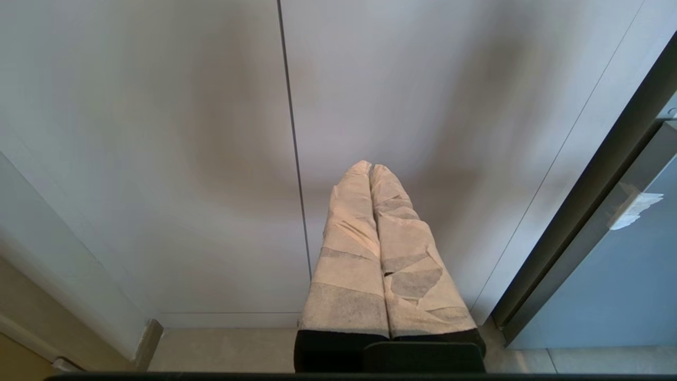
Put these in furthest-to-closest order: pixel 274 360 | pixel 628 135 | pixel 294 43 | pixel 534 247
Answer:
pixel 274 360, pixel 534 247, pixel 628 135, pixel 294 43

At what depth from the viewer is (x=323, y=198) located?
669mm

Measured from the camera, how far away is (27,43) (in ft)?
1.48

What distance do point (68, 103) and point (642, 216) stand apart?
3.115ft

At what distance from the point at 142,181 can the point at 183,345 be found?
2.046ft

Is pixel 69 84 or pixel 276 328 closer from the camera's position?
pixel 69 84

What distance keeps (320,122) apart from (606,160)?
523 mm

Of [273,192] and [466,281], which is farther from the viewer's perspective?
[466,281]

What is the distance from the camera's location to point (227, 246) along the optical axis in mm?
773

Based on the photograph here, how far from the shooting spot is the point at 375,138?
57.8 centimetres

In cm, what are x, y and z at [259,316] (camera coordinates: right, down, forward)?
(-22.1, 36.4, 101.5)

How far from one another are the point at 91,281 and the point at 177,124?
489 mm

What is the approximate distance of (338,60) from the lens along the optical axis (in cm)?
48.1

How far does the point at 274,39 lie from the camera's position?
45.9 cm

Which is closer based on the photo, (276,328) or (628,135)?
(628,135)

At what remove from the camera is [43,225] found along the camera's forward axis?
64.7cm

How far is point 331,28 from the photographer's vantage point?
45.0 cm

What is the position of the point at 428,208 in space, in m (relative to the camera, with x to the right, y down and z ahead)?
(0.186, 0.035, 0.703)

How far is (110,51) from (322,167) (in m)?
0.34

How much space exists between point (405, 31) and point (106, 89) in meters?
0.43

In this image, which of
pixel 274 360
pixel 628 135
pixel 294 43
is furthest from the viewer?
pixel 274 360

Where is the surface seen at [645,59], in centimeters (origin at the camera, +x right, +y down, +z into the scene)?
(44.0, -18.6, 49.2)

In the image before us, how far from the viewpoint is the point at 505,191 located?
2.216ft
